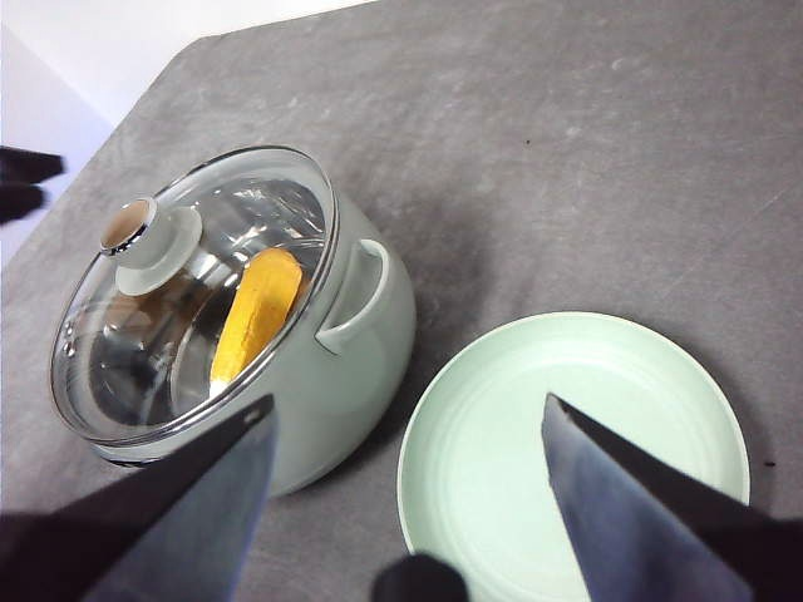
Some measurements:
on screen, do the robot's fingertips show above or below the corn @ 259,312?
In the camera image, the robot's fingertips are below the corn @ 259,312.

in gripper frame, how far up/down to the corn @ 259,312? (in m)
It's 0.093 m down in the gripper's frame.

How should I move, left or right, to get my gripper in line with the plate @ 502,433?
Right, I think.

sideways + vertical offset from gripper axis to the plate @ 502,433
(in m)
Move 0.061 m right and 0.146 m down.

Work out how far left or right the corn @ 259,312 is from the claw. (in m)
It comes to 0.115 m left.

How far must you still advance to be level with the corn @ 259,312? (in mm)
Roughly 282 mm ahead of the tips.

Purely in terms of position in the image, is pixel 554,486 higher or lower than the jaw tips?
In the image, pixel 554,486 appears lower than the jaw tips.

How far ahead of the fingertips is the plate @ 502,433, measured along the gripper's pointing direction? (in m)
0.201 m.

